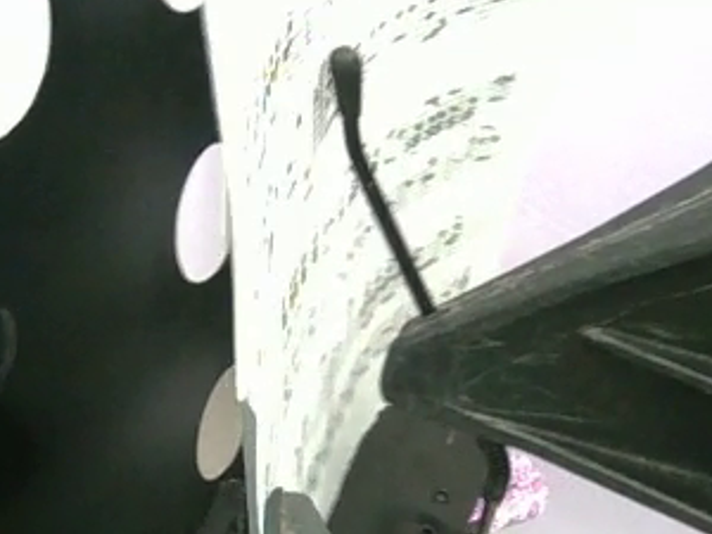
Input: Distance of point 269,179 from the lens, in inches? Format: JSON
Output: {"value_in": 6.3}
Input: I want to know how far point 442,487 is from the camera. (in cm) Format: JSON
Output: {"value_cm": 25.0}
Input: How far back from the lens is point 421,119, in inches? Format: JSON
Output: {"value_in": 8.6}
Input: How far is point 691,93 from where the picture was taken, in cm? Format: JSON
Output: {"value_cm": 60.9}
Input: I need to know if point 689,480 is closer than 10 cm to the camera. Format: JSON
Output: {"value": false}
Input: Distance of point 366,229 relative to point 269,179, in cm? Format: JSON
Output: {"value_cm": 6.0}
